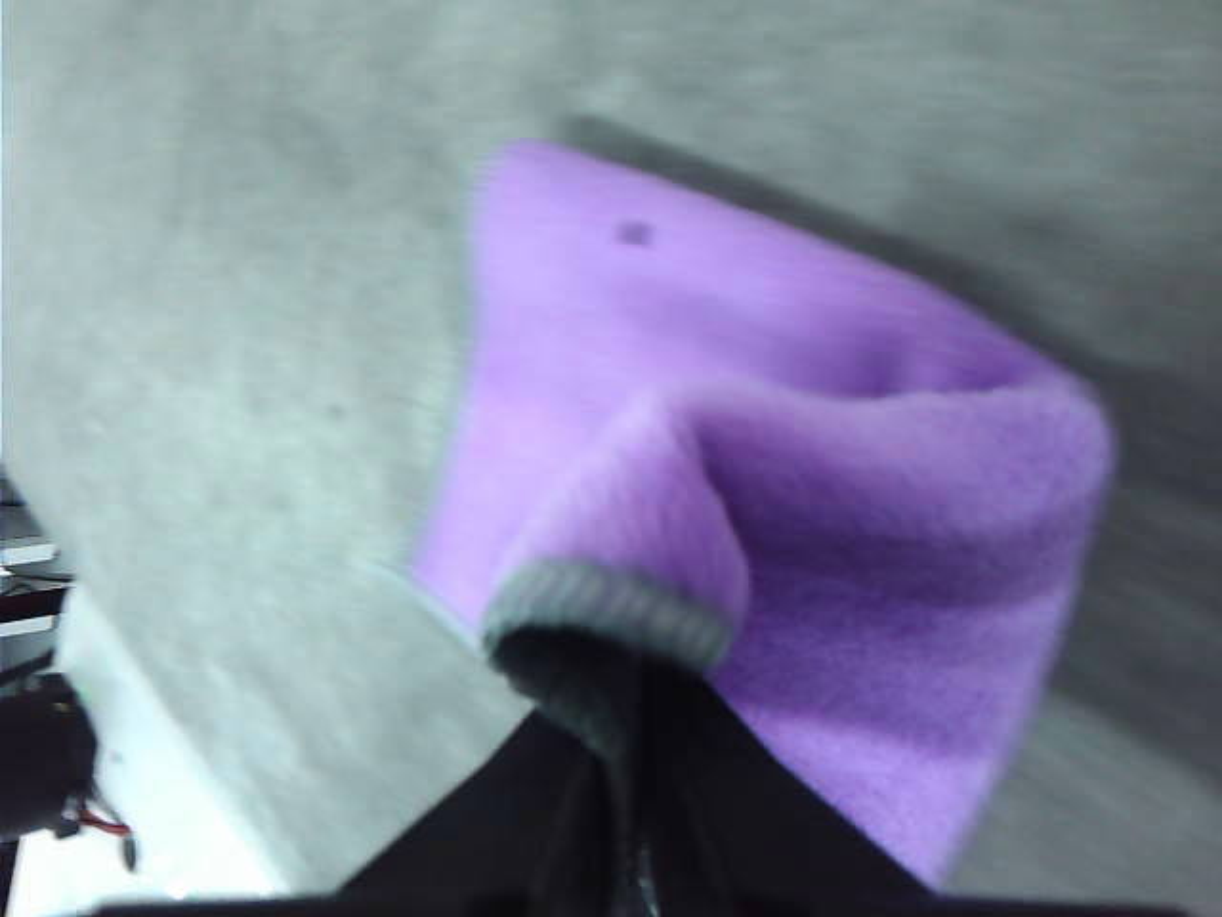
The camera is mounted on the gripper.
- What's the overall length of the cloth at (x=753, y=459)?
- 131 mm
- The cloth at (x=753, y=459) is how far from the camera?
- 128 mm
